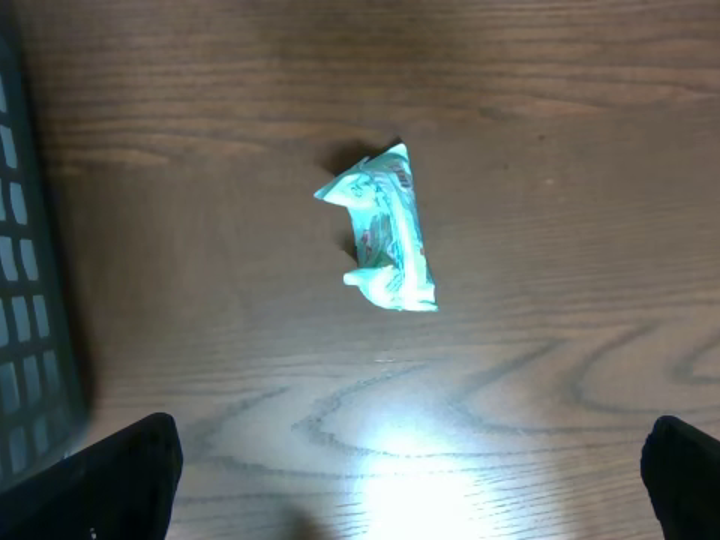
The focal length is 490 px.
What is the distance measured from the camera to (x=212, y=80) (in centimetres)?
38.1

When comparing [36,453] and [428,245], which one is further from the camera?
[428,245]

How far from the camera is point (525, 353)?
37.9cm

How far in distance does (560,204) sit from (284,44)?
25.0 cm

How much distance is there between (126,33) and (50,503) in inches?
15.67

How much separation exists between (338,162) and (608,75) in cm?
23.1

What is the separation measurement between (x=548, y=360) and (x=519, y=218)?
11.7cm

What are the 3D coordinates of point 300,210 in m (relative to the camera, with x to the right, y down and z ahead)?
(-0.044, -0.045, 0.380)

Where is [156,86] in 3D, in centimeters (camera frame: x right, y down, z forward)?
(-15.2, -13.8, 38.1)

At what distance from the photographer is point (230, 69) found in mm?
381

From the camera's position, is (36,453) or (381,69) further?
(381,69)

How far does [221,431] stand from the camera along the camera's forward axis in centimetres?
38.0

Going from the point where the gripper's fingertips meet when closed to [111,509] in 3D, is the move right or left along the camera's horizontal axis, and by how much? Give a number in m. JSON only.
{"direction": "left", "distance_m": 0.049}

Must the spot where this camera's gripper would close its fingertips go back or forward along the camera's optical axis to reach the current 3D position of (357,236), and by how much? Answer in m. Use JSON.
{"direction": "forward", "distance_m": 0.284}

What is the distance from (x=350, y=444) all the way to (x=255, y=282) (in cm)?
14.5

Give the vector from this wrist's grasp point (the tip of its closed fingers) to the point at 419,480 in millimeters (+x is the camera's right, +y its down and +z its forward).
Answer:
(38, 132, 284)

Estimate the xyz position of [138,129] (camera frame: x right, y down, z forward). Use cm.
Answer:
(-16.4, -10.5, 38.1)

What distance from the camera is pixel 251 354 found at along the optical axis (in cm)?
38.0

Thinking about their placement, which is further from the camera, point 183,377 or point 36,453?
point 183,377

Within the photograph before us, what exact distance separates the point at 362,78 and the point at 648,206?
0.832 feet

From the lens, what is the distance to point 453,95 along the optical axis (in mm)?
379

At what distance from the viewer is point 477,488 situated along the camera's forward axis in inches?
14.91

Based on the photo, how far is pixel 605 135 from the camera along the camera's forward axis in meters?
0.378

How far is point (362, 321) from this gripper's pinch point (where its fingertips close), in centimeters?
28.5

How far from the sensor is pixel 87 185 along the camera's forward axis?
0.382 meters
